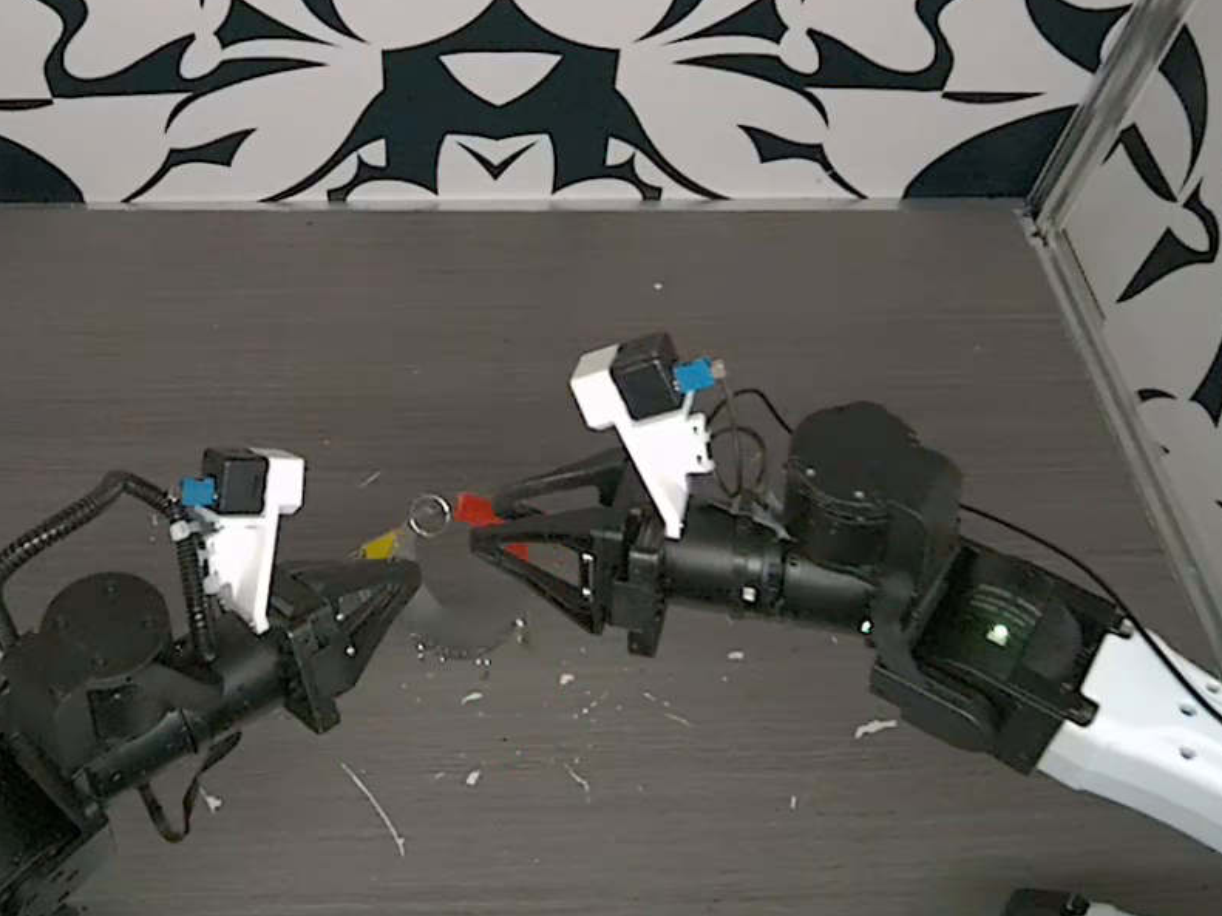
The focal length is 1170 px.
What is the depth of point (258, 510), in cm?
60.6
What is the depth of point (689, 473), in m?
0.572
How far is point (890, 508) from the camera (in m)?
0.487
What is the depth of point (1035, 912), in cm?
68.2
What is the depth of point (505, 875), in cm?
81.9
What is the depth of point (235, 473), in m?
0.602
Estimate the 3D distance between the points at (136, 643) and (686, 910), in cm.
49.2
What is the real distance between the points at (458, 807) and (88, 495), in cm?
48.5
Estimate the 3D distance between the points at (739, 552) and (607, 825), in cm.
38.6
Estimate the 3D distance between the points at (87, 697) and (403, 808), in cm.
40.6
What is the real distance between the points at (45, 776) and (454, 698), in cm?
39.8
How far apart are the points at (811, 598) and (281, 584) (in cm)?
27.0
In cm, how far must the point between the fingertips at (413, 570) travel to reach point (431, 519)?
3.1
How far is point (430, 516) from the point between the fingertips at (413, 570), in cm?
3.3
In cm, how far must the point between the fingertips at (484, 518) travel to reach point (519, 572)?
3.7
